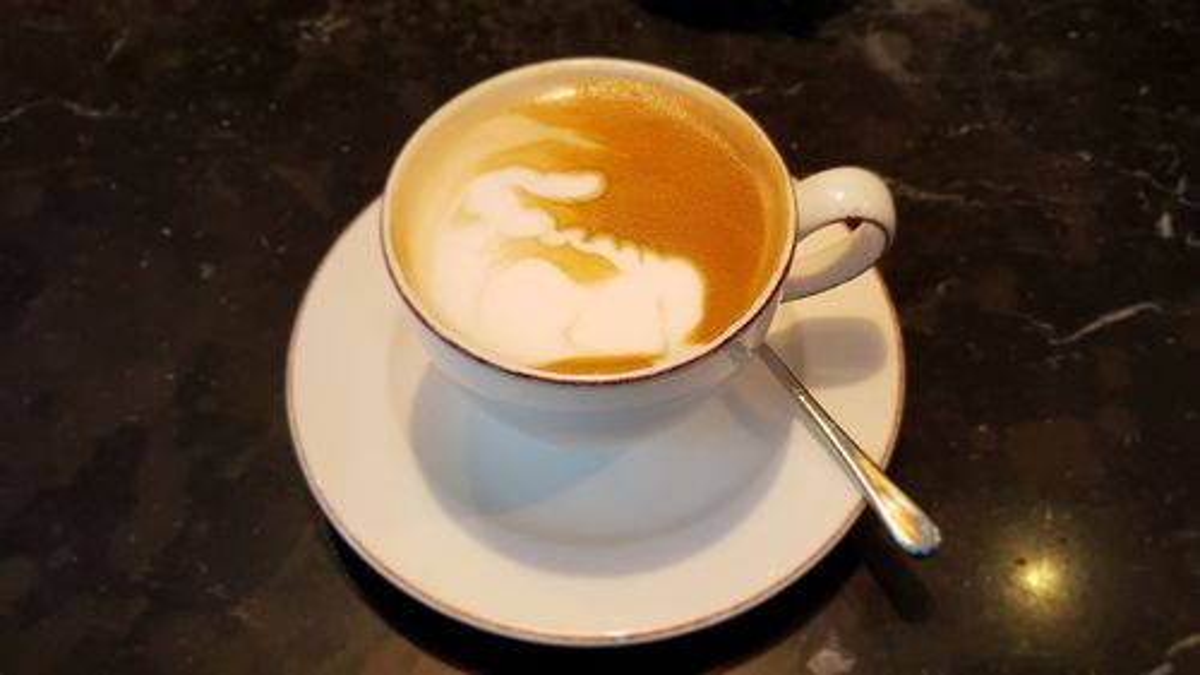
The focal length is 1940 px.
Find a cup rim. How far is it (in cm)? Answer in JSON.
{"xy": [601, 70], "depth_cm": 49.1}
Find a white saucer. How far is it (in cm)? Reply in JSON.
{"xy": [591, 491], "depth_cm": 47.6}
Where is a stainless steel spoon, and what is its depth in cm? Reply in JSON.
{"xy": [862, 469], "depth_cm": 45.6}
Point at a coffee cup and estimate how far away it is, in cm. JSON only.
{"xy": [610, 236], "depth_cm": 46.8}
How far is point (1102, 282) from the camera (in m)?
0.532
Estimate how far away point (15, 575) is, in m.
0.483
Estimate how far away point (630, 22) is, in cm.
60.4
